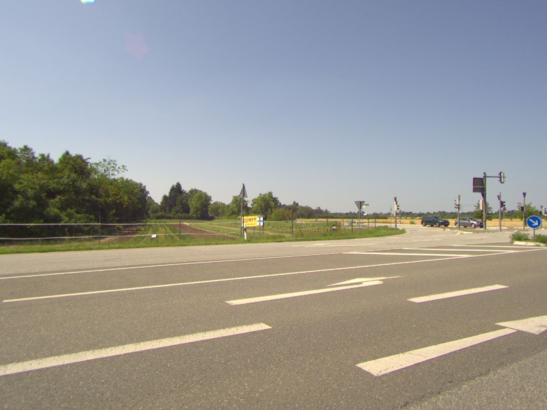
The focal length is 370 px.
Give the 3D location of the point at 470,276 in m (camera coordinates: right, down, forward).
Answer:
(4.55, 1.59, 8.78)

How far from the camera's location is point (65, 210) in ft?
132

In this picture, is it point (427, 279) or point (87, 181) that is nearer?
point (427, 279)

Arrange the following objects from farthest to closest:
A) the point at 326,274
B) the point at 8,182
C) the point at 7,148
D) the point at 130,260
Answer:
the point at 7,148
the point at 8,182
the point at 130,260
the point at 326,274

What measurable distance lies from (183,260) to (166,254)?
83.1 inches

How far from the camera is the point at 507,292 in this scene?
23.5ft

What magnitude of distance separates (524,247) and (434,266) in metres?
8.41

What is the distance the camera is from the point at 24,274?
720 centimetres

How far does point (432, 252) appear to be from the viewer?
42.9 ft

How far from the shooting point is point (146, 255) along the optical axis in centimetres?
1101

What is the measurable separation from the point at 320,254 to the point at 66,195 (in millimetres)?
44879

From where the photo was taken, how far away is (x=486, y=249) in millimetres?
14616

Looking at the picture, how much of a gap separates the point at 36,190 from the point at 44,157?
8150 millimetres

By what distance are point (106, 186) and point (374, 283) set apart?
64455mm

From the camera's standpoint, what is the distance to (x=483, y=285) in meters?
7.74

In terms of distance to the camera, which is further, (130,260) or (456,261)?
(456,261)

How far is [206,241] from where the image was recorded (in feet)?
59.9

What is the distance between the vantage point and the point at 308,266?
939cm

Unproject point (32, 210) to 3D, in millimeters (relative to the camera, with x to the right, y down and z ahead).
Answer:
(-25045, 591, 36550)

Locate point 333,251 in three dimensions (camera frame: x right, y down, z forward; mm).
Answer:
(2059, 1545, 12873)

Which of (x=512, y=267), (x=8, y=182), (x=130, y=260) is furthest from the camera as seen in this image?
(x=8, y=182)

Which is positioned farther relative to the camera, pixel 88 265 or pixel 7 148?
pixel 7 148

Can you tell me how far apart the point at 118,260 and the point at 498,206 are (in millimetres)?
66417
